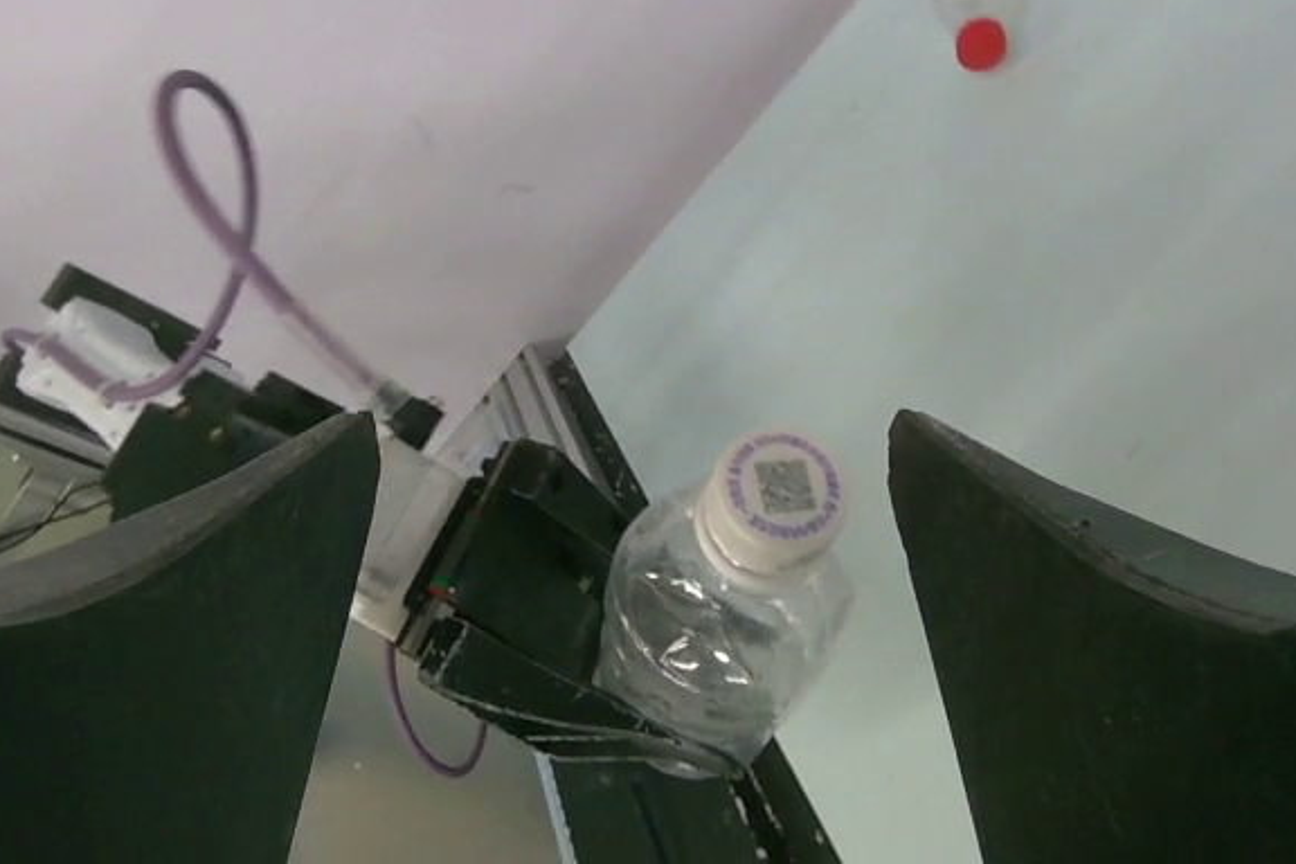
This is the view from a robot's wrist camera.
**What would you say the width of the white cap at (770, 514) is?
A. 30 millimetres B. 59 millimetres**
A

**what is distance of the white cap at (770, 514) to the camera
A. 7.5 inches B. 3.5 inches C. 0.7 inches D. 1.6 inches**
A

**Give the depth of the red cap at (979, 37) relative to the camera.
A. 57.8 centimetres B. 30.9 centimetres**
A

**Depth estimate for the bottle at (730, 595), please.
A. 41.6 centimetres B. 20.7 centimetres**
B

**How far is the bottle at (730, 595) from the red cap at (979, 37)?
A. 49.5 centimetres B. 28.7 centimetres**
A

